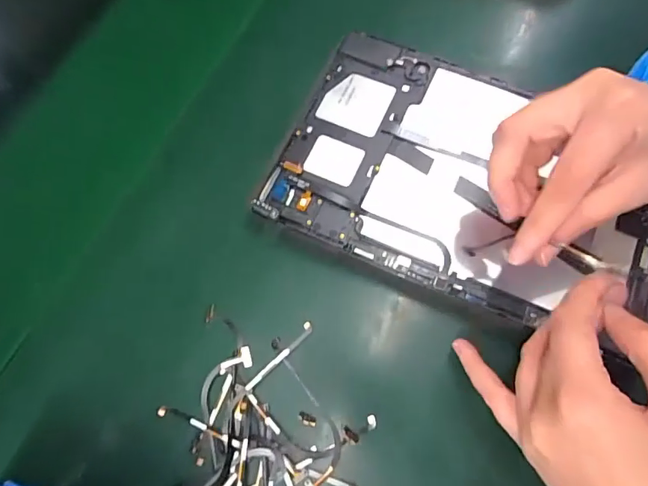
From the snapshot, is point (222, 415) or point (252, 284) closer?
point (222, 415)

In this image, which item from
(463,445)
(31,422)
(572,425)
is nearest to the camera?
(572,425)

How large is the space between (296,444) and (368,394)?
49mm

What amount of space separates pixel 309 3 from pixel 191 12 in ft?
0.320

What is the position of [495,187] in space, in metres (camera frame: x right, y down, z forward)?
(0.084, -0.027, 0.226)

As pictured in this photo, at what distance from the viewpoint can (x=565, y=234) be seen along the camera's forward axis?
21.9cm

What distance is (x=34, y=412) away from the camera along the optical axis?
11.46 inches

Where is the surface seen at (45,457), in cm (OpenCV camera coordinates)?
(-15.6, 12.0, 27.9)

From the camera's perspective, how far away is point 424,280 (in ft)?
0.895

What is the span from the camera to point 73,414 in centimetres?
28.7

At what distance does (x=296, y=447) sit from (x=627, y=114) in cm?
23.6

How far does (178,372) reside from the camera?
0.291 meters

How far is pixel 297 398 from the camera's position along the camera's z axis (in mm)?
280

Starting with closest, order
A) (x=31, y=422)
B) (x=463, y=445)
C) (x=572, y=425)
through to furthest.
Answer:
(x=572, y=425) → (x=463, y=445) → (x=31, y=422)

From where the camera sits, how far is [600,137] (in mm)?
202

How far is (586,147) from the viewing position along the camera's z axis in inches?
8.09

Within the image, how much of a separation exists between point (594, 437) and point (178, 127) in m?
0.330

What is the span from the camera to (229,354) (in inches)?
11.42

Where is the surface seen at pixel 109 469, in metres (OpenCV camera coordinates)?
(-0.118, 0.126, 0.273)

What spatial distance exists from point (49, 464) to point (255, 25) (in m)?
0.340

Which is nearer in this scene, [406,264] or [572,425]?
[572,425]

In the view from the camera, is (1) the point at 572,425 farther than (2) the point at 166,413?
No

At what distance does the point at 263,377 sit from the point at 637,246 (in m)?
0.235
